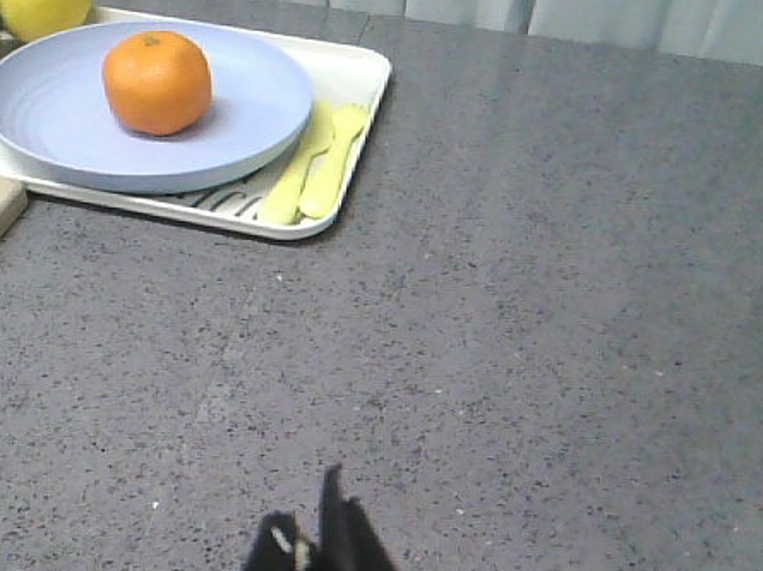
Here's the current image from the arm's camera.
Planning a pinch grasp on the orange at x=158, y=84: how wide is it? The real-world width of the orange at x=158, y=84 is close to 69 mm.
